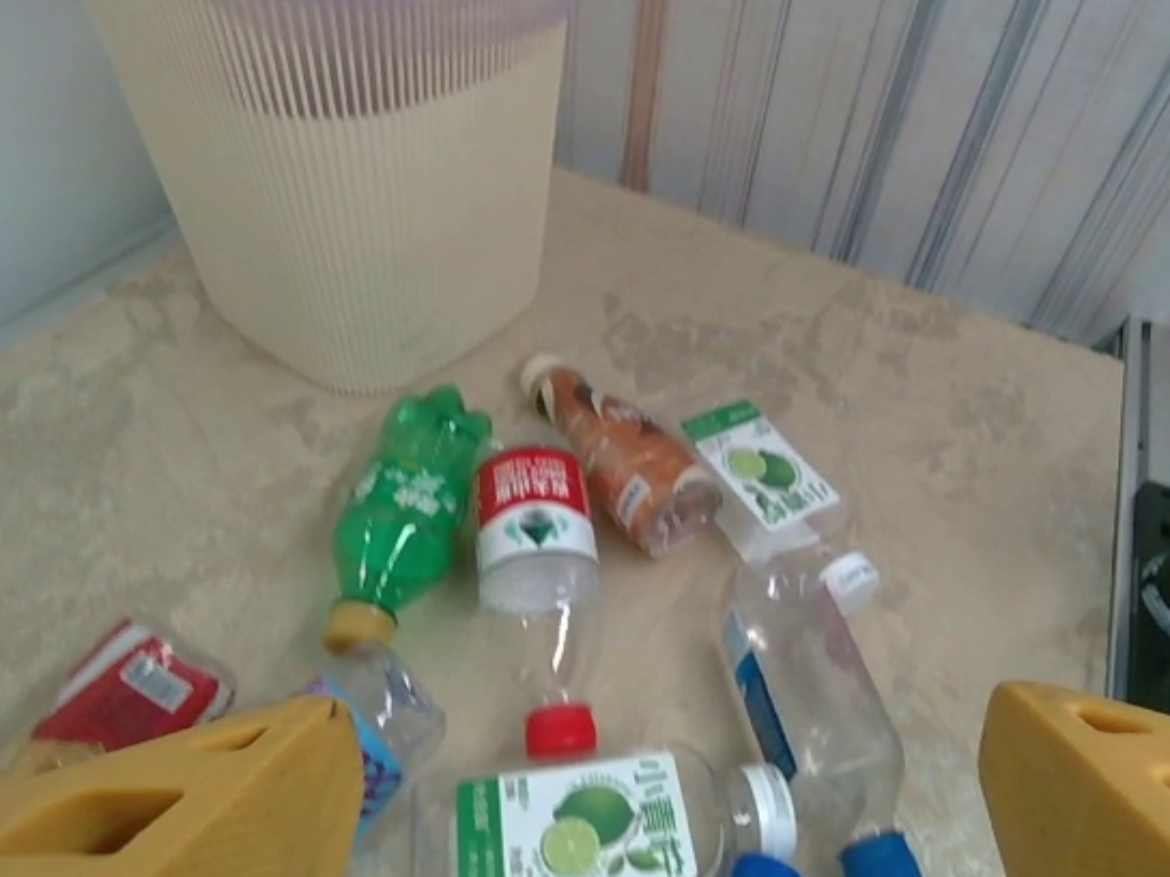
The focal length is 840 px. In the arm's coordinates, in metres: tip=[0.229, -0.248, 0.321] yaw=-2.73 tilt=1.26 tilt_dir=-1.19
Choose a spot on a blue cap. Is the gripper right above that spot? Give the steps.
Blue cap: at (882, 873)
Where the gripper would land: below the picture
Offset right in the picture ≈ 0.120 m
Offset up in the picture ≈ 0.075 m
Picture right, in the arm's axes = (cos(yaw), sin(yaw)) = (cos(-2.73), sin(-2.73)) = (-0.916, -0.400)
Picture up, in the arm's axes = (-sin(yaw), cos(yaw)) = (0.400, -0.916)
Move = offset right × picture right + offset up × picture up = 0.120 × (-0.916, -0.400) + 0.075 × (0.400, -0.916) = (-0.080, -0.117) m
Target = tip + move = (0.229, -0.248) + (-0.080, -0.117) = (0.149, -0.365) m
Distance to move = √((-0.080)² + (-0.117)²) = 0.142 m
Lined up (within 0.02 m)? 0.142 ≥ 0.02, so no
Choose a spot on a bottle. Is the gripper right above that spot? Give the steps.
Bottle: at (403, 510)
Where the gripper would land: below the picture
Offset right in the picture ≈ -0.105 m
Offset up in the picture ≈ 0.225 m
Picture right, in the arm's axes = (cos(yaw), sin(yaw)) = (cos(-2.73), sin(-2.73)) = (-0.916, -0.400)
Picture up, in the arm's axes = (-sin(yaw), cos(yaw)) = (0.400, -0.916)
Move = offset right × picture right + offset up × picture up = -0.105 × (-0.916, -0.400) + 0.225 × (0.400, -0.916) = (0.186, -0.164) m
Target = tip + move = (0.229, -0.248) + (0.186, -0.164) = (0.415, -0.412) m
Distance to move = √(0.186² + (-0.164)²) = 0.248 m
Lined up (within 0.02 m)? 0.248 ≥ 0.02, so no
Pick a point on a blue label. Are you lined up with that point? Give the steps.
Blue label: at (379, 766)
Where the gripper would land: below the picture
Offset right in the picture ≈ -0.088 m
Offset up in the picture ≈ 0.101 m
Picture right, in the arm's axes = (cos(yaw), sin(yaw)) = (cos(-2.73), sin(-2.73)) = (-0.916, -0.400)
Picture up, in the arm's axes = (-sin(yaw), cos(yaw)) = (0.400, -0.916)
Move = offset right × picture right + offset up × picture up = -0.088 × (-0.916, -0.400) + 0.101 × (0.400, -0.916) = (0.121, -0.057) m
Target = tip + move = (0.229, -0.248) + (0.121, -0.057) = (0.350, -0.305) m
Distance to move = √(0.121² + (-0.057)²) = 0.134 m
Lined up (within 0.02 m)? 0.134 ≥ 0.02, so no
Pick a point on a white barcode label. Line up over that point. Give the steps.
White barcode label: at (145, 676)
Where the gripper would land: below the picture
Offset right in the picture ≈ -0.185 m
Offset up in the picture ≈ 0.124 m
Picture right, in the arm's axes = (cos(yaw), sin(yaw)) = (cos(-2.73), sin(-2.73)) = (-0.916, -0.400)
Picture up, in the arm's axes = (-sin(yaw), cos(yaw)) = (0.400, -0.916)
Move = offset right × picture right + offset up × picture up = -0.185 × (-0.916, -0.400) + 0.124 × (0.400, -0.916) = (0.219, -0.040) m
Target = tip + move = (0.229, -0.248) + (0.219, -0.040) = (0.448, -0.288) m
Distance to move = √(0.219² + (-0.040)²) = 0.223 m
Lined up to begin with (within 0.02 m)? 0.223 ≥ 0.02, so no
